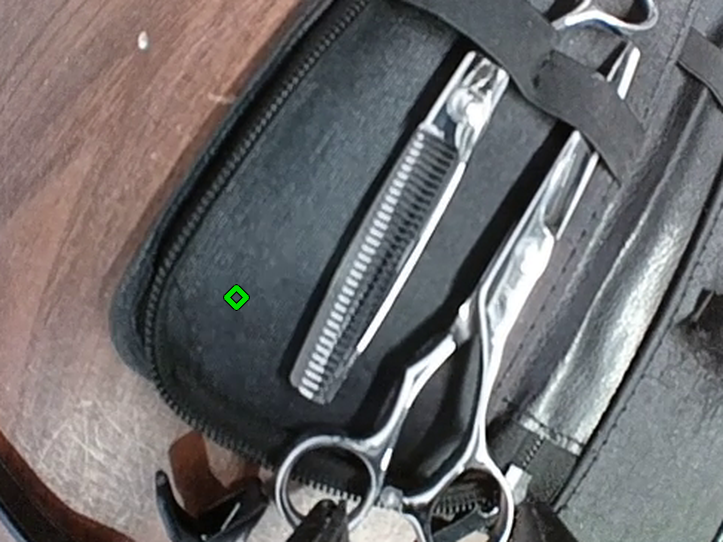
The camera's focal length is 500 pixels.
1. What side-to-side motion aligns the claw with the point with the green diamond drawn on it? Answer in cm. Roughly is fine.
Roughly 4 centimetres to the left.
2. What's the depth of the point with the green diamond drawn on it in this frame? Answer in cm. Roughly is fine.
Around 10 centimetres.
